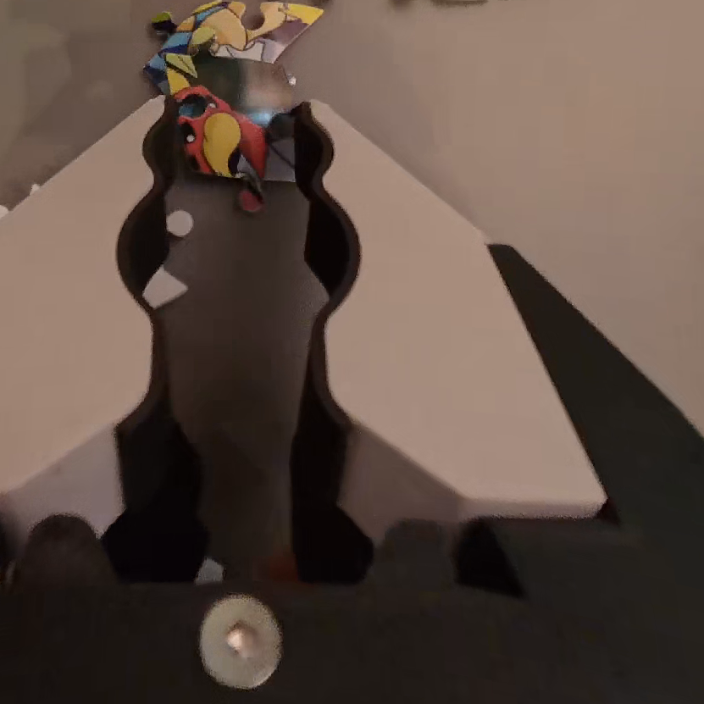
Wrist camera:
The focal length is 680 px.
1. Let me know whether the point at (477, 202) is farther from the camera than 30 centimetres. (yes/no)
no
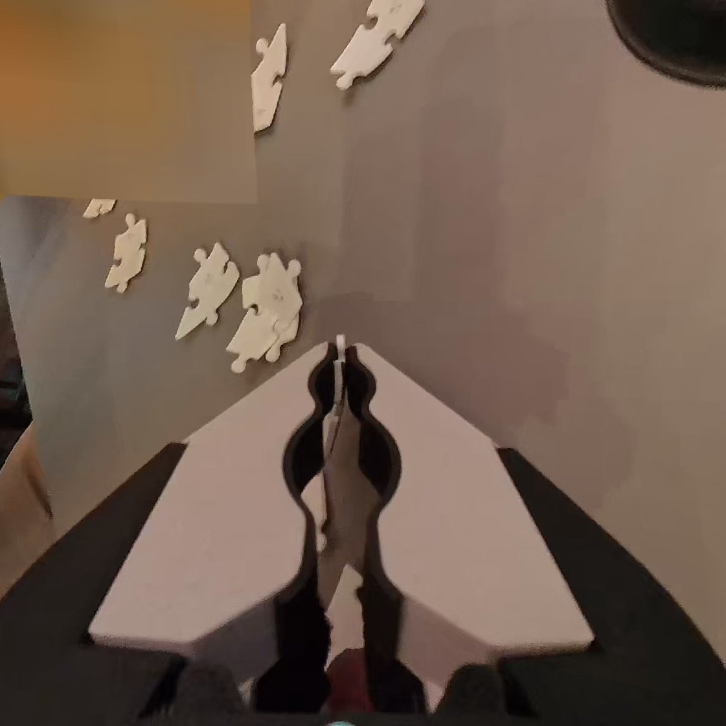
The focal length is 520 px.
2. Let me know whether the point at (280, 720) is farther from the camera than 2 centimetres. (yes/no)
yes
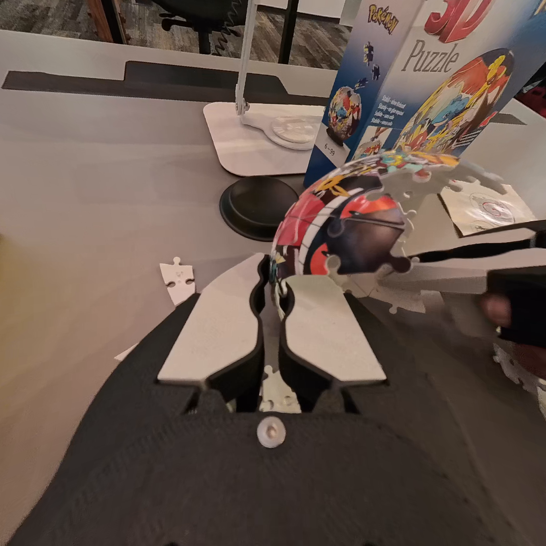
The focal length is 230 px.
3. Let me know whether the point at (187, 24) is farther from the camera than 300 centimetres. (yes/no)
no
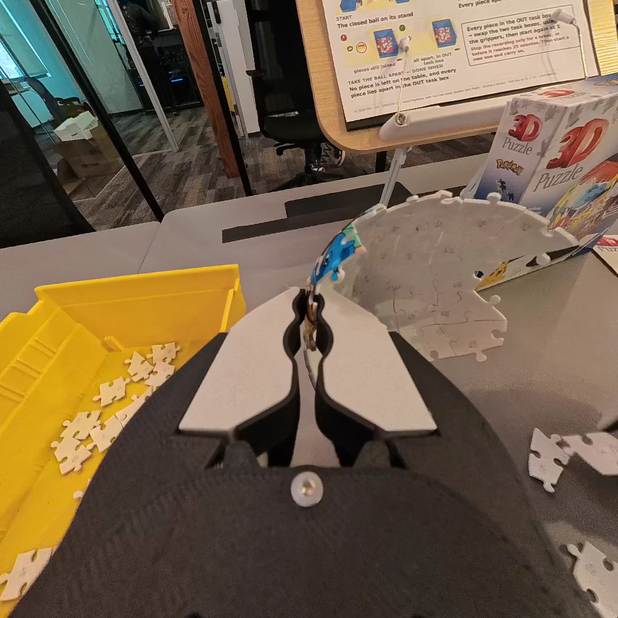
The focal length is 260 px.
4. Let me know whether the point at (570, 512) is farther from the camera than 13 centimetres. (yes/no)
yes
